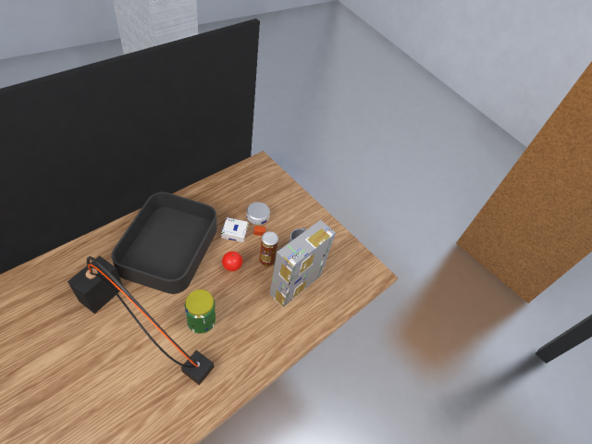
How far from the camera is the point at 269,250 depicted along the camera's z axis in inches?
52.67

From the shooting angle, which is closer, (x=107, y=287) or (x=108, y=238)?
(x=107, y=287)

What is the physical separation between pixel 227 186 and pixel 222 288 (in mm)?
442

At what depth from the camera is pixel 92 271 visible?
1.17 metres

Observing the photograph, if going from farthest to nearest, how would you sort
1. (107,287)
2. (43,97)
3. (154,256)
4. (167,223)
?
1. (167,223)
2. (154,256)
3. (107,287)
4. (43,97)

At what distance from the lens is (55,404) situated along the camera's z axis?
1080mm

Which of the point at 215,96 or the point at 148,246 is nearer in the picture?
the point at 148,246

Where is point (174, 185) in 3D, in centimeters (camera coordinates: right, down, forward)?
(-48.6, -14.6, 167.9)

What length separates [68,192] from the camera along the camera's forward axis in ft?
4.46

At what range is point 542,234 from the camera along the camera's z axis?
7.601ft

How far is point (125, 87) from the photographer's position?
1.24m

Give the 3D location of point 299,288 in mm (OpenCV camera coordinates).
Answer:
(10, 208, 1325)

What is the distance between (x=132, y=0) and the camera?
2.18m

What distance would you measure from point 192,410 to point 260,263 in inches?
19.51

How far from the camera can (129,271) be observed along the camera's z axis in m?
1.27

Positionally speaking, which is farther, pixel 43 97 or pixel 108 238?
pixel 108 238

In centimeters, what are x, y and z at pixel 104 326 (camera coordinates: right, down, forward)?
(-55.5, 30.2, 122.2)

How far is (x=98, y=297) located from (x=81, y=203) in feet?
1.27

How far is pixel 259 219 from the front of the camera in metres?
1.50

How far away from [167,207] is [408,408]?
1.55 meters

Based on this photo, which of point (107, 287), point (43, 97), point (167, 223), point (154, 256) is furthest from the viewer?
point (167, 223)

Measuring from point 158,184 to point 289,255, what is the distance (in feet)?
2.38

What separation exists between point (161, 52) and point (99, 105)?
0.24 metres
